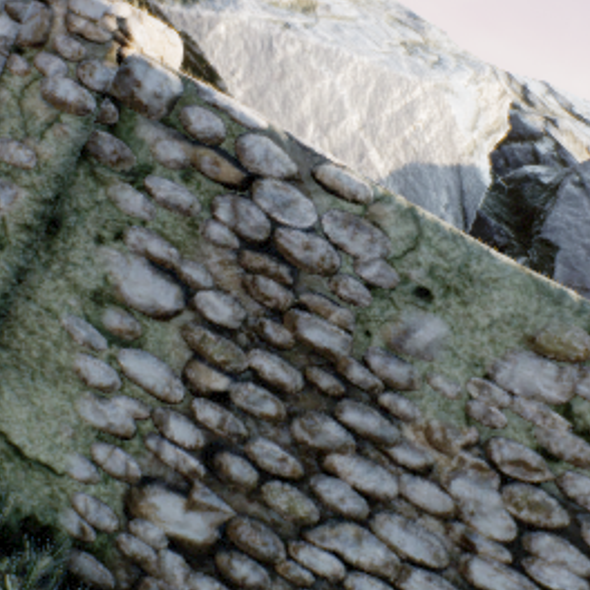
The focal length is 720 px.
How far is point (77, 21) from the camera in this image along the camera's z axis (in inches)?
157

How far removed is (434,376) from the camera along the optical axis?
3.96 metres

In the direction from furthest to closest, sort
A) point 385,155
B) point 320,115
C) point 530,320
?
point 385,155 > point 320,115 > point 530,320

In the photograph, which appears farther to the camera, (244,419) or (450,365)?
(244,419)

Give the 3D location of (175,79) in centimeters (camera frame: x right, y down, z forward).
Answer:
(-67, -124, 402)

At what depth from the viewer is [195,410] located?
4269 mm

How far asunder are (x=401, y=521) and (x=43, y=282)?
248 cm

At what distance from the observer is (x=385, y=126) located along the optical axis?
22.1 feet

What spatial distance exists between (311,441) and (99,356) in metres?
1.34

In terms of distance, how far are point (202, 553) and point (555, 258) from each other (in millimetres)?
4200

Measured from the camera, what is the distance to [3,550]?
463 cm

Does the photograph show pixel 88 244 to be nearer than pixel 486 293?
No

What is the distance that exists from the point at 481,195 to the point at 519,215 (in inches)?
29.5

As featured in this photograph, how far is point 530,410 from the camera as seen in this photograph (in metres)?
3.88

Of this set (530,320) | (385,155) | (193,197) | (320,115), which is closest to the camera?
(530,320)

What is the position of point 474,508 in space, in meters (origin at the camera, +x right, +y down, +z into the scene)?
(1.01, 1.16, 4.03)

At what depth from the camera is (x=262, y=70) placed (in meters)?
5.95

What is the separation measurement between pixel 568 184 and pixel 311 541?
15.6 feet

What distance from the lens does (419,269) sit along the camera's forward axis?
3.89 m

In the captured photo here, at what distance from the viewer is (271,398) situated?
4.17 metres

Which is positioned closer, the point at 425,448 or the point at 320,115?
the point at 425,448

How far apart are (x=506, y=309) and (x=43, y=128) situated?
2788 millimetres

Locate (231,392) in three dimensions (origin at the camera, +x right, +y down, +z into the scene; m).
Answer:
(-0.35, 0.54, 4.21)
